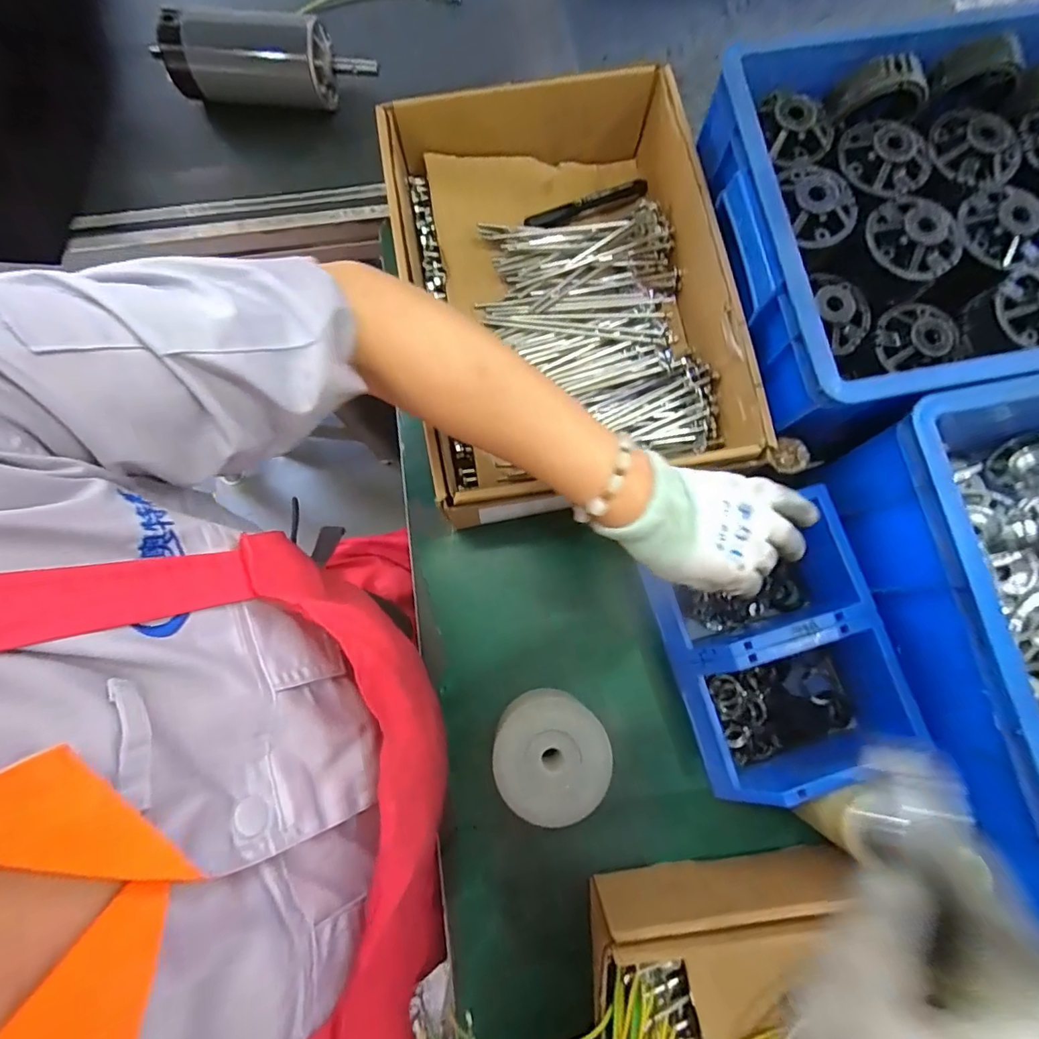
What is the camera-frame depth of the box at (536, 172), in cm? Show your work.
Edge pixels: (474, 88), (560, 506)
Actual span parallel to the image plane ≈ 38.2 cm
Span in pixels = √((560 - 474)² + (506 - 88)²) = 427 px
Focal length ≈ 510 px
Depth = focal length × actual span / span in pixels = 510 × 38.2 / 427 = 45.6 cm
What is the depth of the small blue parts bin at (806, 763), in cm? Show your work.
Edge pixels: (694, 737), (901, 669)
Actual span parallel to the image plane ≈ 17.4 cm
Span in pixels = √((901 - 694)² + (737 - 669)²) = 218 px
Depth = focal length × actual span / span in pixels = 510 × 17.4 / 218 = 40.7 cm
